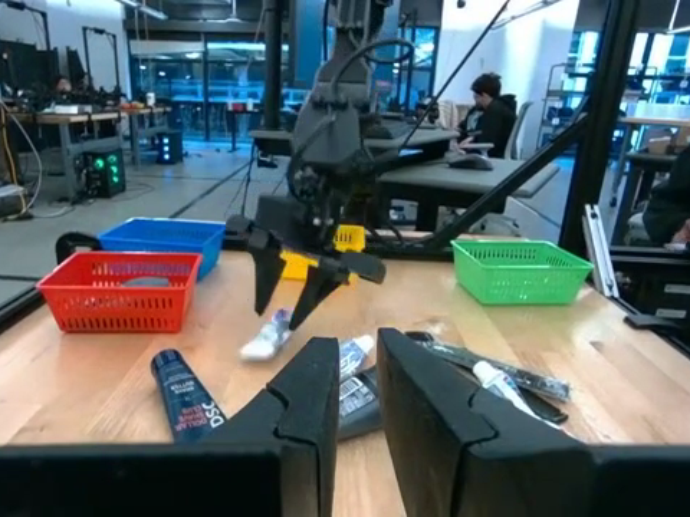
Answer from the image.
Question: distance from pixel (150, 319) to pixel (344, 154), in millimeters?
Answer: 265

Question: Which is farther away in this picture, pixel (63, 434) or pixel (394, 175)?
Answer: pixel (394, 175)

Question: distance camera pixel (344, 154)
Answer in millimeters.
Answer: 415

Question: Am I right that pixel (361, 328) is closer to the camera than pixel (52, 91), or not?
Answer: Yes

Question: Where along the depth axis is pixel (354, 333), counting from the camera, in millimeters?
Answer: 517

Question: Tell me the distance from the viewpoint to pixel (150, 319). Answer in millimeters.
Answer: 476

